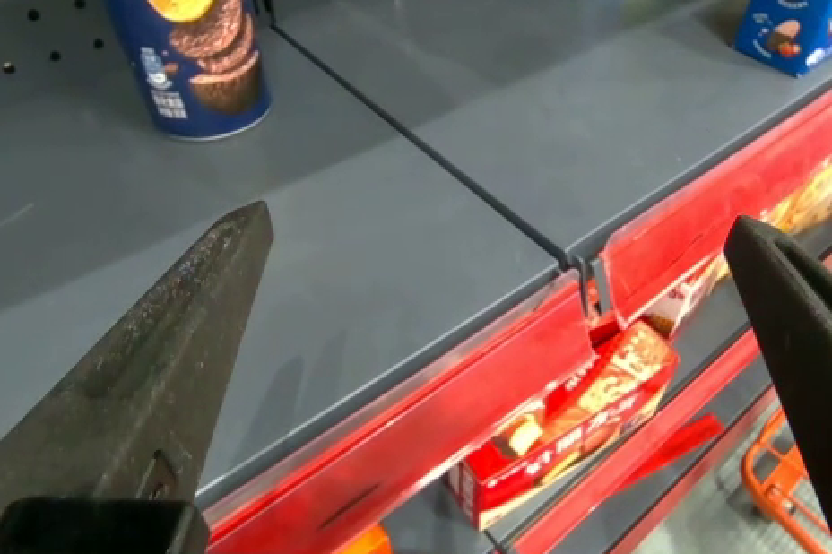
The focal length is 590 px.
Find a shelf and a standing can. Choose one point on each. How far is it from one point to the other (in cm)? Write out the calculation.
Shelf: pixel (416, 112), depth ≈ 30.6 cm
Standing can: pixel (183, 22), depth ≈ 25.2 cm
Offset in the image plane ≈ 10.1 cm
Depth offset = 30.6 − 25.2 = 5.4 cm
Distance = √(offset in the image plane² + depth offset²) = √(10.1² + 5.4²) = 11.5 cm
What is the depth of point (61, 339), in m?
0.22
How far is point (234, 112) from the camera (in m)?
0.29
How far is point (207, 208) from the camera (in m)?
0.26
